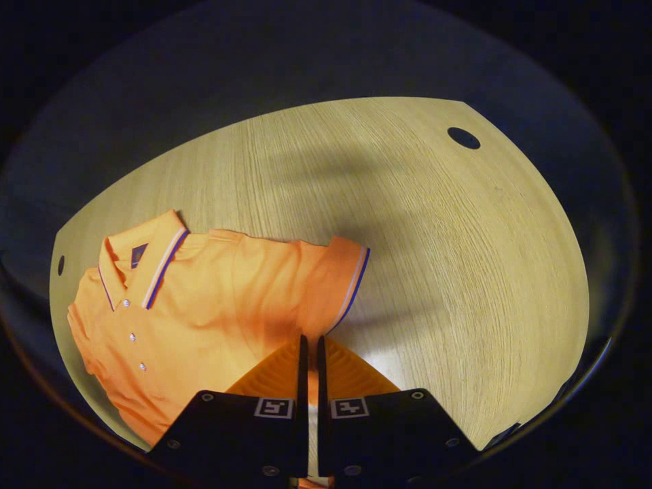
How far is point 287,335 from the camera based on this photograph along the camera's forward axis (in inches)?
5.79

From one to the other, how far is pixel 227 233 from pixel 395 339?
0.599ft

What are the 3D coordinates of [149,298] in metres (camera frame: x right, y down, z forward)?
(-0.178, 0.061, 0.161)

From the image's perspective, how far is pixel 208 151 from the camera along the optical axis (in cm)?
25.2

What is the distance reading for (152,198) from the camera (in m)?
0.229

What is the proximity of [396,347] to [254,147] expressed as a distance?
290mm

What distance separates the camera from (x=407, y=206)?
0.193 meters

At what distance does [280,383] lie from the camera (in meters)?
0.081

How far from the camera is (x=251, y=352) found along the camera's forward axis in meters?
0.149

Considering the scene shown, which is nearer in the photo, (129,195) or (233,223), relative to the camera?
(233,223)

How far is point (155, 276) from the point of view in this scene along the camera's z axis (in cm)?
16.8

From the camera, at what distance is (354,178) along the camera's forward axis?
0.210 m

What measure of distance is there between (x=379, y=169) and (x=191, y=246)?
0.696ft

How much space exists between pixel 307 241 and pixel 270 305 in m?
0.069

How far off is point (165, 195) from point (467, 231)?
0.358m

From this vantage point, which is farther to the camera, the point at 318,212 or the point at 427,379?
the point at 318,212

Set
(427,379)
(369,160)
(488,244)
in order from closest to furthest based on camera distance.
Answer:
(427,379), (488,244), (369,160)

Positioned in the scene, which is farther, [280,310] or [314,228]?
[314,228]

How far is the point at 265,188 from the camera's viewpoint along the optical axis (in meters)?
0.213

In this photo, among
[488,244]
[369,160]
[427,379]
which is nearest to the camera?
[427,379]

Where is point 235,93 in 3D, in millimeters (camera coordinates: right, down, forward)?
(-119, -242, 214)

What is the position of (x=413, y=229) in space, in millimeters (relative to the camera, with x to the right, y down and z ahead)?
(78, -16, 184)

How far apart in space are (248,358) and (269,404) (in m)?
0.105
